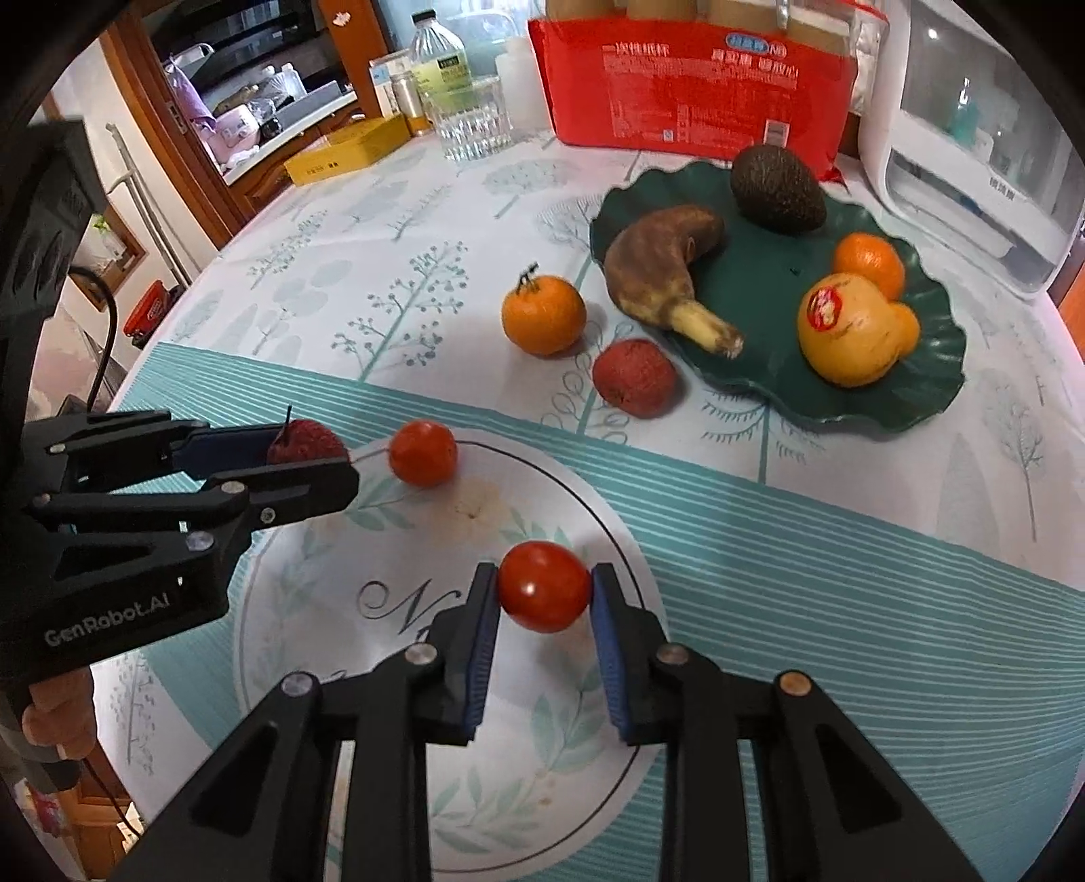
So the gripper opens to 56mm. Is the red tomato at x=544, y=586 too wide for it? no
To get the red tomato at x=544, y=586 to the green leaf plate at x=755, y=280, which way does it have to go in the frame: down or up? up
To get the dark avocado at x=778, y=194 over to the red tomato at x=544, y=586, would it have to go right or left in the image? left
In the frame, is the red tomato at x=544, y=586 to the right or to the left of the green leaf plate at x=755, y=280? left
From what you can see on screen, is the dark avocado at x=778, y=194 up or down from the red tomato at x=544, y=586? up
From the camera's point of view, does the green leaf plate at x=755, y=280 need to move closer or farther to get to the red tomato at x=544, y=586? closer
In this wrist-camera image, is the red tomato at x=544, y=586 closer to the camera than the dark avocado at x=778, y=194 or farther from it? closer
